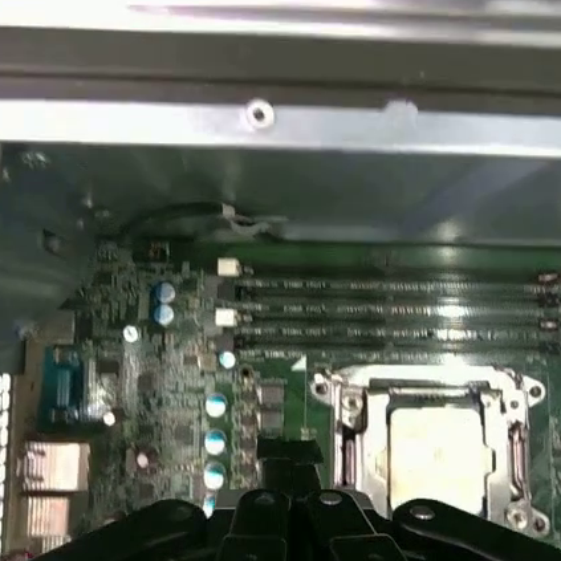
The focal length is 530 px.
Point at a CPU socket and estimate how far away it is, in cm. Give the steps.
Location: (438, 434)
Opposite edges: (333, 448), (527, 451)
Span in the image = sqrt((527 - 333)**2 + (451 - 448)**2) = 194 px
True span ~ 8.3 cm
Depth = focal length * true span / span in the image = 530 * 8.3 / 194 = 22.7 cm
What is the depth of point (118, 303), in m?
0.231
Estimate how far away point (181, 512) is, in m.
0.109
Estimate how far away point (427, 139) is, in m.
0.085
